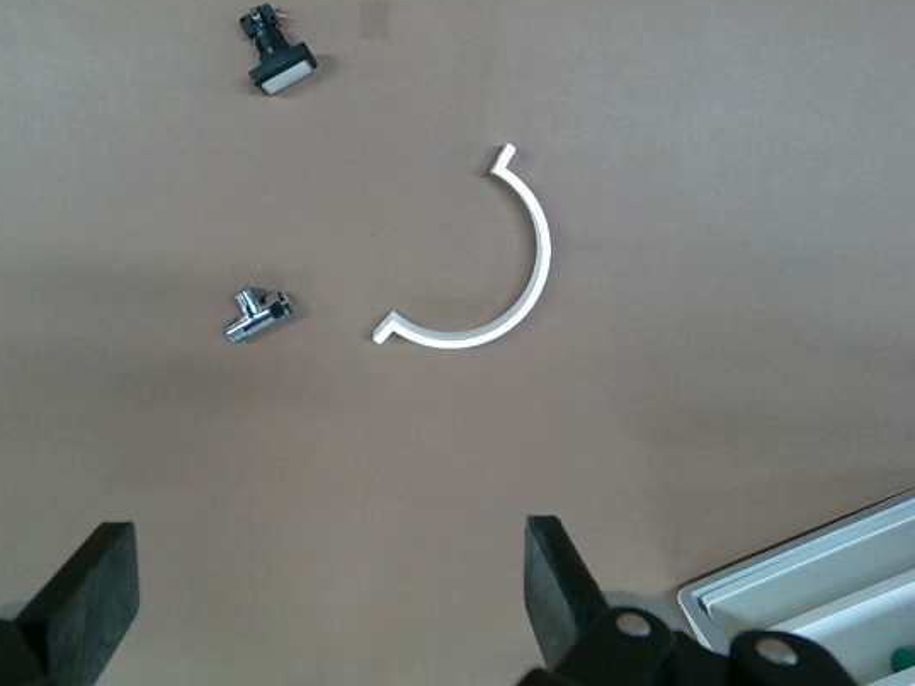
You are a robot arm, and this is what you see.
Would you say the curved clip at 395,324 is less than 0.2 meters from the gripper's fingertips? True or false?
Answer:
False.
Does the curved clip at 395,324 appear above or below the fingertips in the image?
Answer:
Above.
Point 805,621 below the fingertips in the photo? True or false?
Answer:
True.
